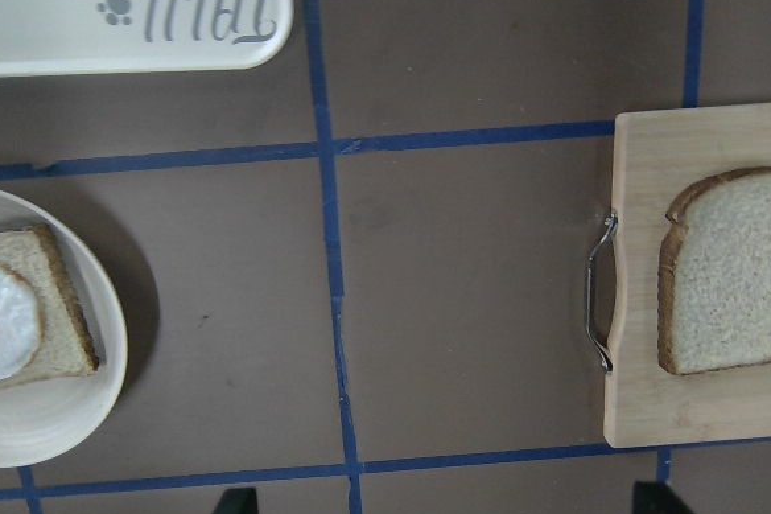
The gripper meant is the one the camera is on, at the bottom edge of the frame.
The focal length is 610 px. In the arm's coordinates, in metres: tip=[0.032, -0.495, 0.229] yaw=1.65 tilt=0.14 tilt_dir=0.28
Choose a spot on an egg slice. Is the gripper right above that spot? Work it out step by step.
Egg slice: pixel (4, 304)
Going straight down, the gripper lands at: (402, 264)
Gap right in the image ~ -0.259 m
Gap up in the image ~ -0.015 m
Image right, in the arm's axes = (cos(yaw), sin(yaw)) = (cos(1.65), sin(1.65)) = (-0.079, 0.997)
Image up, in the arm's axes = (-sin(yaw), cos(yaw)) = (-0.997, -0.079)
Move = gap right * image right + gap up * image up = -0.259 * (-0.079, 0.997) + (-0.015) * (-0.997, -0.079) = (0.035, -0.257) m
Target = tip + move = (0.032, -0.495) + (0.035, -0.257) = (0.067, -0.752) m
Distance to move = sqrt(0.035**2 + (-0.257)**2) = 0.259 m
Lined up (within 0.02 m)? 0.259 >= 0.02, so no
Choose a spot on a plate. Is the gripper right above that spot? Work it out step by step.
Plate: pixel (25, 423)
Going straight down, the gripper lands at: (402, 264)
Gap right in the image ~ -0.275 m
Gap up in the image ~ -0.111 m
Image right, in the arm's axes = (cos(yaw), sin(yaw)) = (cos(1.65), sin(1.65)) = (-0.079, 0.997)
Image up, in the arm's axes = (-sin(yaw), cos(yaw)) = (-0.997, -0.079)
Move = gap right * image right + gap up * image up = -0.275 * (-0.079, 0.997) + (-0.111) * (-0.997, -0.079) = (0.132, -0.265) m
Target = tip + move = (0.032, -0.495) + (0.132, -0.265) = (0.164, -0.760) m
Distance to move = sqrt(0.132**2 + (-0.265)**2) = 0.296 m
Lined up (within 0.02 m)? 0.296 >= 0.02, so no
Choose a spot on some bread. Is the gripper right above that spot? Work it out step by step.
Bread: pixel (738, 250)
Going straight down, the gripper lands at: (402, 264)
Gap right in the image ~ 0.215 m
Gap up in the image ~ 0.011 m
Image right, in the arm's axes = (cos(yaw), sin(yaw)) = (cos(1.65), sin(1.65)) = (-0.079, 0.997)
Image up, in the arm's axes = (-sin(yaw), cos(yaw)) = (-0.997, -0.079)
Move = gap right * image right + gap up * image up = 0.215 * (-0.079, 0.997) + 0.011 * (-0.997, -0.079) = (-0.028, 0.213) m
Target = tip + move = (0.032, -0.495) + (-0.028, 0.213) = (0.004, -0.282) m
Distance to move = sqrt((-0.028)**2 + 0.213**2) = 0.215 m
Lined up (within 0.02 m)? 0.215 >= 0.02, so no
